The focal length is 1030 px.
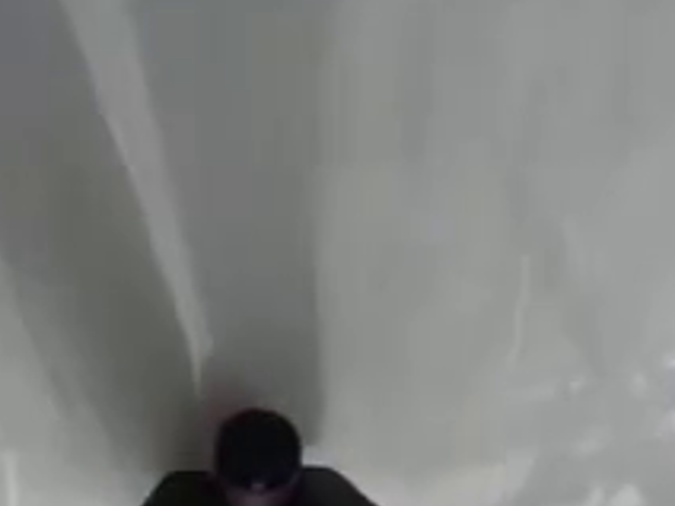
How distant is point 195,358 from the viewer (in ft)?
0.314

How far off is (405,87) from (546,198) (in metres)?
0.019

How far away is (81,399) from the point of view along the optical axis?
9.5cm

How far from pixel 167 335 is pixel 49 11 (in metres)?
0.034

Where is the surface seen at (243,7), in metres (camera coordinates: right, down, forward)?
(-0.007, -0.017, 0.073)

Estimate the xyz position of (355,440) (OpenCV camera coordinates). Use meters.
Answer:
(0.002, 0.020, 0.110)

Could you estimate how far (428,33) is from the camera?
0.259 ft

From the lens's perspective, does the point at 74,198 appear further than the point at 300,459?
No

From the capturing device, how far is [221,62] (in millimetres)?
76

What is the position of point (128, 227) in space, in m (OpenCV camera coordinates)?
(-0.017, -0.002, 0.084)

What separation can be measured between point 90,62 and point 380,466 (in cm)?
6.0

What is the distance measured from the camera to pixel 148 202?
0.271ft

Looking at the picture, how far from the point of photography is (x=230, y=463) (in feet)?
0.328

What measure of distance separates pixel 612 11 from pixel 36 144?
0.044 m

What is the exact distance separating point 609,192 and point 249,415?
39 mm

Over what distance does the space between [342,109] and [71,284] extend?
0.088 ft

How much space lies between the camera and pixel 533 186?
0.303 feet

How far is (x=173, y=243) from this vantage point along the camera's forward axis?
86 millimetres

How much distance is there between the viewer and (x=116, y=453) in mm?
102
